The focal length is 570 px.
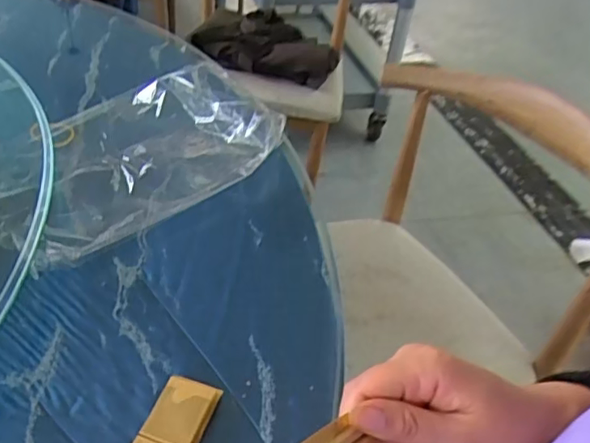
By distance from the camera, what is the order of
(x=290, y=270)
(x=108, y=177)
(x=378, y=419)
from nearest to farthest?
(x=378, y=419), (x=290, y=270), (x=108, y=177)

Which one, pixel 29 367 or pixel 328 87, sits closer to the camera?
pixel 29 367

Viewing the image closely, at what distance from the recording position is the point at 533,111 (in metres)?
0.84

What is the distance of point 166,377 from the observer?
360 millimetres

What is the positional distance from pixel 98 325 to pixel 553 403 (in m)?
0.29

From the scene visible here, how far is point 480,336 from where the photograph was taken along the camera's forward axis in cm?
84.5

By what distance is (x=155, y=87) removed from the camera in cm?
57.8

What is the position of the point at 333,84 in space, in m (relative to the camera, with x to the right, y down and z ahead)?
(0.088, -0.318, 1.385)

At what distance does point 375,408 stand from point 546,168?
6.223 ft

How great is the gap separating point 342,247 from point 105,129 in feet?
1.57

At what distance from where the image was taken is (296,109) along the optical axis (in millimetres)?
1368

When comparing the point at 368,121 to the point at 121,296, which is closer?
the point at 121,296

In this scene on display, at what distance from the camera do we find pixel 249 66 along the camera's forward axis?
1.44 m

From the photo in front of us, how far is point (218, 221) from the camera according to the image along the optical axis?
49.5 centimetres

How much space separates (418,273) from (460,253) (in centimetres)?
82.5

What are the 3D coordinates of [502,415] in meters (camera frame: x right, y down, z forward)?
(0.104, 0.098, 0.291)

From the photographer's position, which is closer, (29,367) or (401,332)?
(29,367)

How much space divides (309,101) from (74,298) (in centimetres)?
105.7

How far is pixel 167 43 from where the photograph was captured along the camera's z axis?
0.78m

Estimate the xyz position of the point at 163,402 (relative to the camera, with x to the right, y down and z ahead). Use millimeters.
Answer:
(-80, 110, 335)

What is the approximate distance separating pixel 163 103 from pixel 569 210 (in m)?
1.62

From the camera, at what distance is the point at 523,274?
64.44 inches

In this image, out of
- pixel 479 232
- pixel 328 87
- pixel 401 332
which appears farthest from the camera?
pixel 479 232
